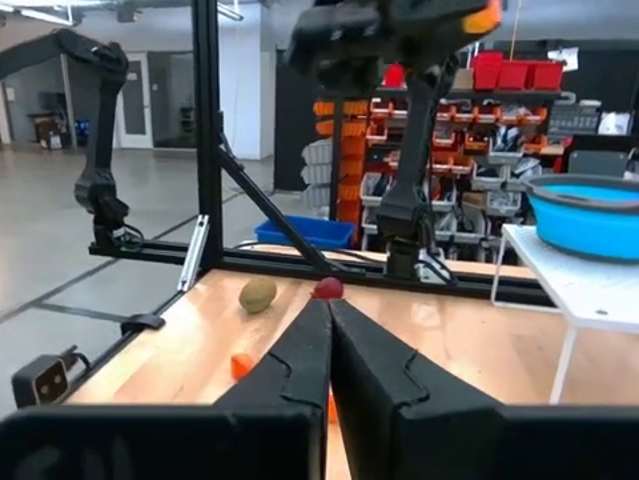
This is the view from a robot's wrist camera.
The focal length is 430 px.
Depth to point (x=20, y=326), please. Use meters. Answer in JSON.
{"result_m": 2.09}
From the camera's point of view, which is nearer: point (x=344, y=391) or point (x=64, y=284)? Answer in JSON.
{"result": "point (x=344, y=391)"}
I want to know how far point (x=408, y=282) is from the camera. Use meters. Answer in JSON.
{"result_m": 0.77}
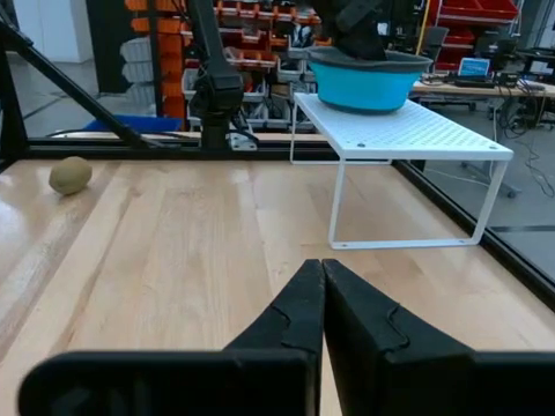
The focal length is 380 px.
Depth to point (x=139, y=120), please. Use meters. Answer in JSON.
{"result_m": 2.37}
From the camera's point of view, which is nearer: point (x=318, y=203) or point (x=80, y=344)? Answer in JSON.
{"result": "point (x=80, y=344)"}
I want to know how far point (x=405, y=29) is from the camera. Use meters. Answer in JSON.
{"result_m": 3.91}
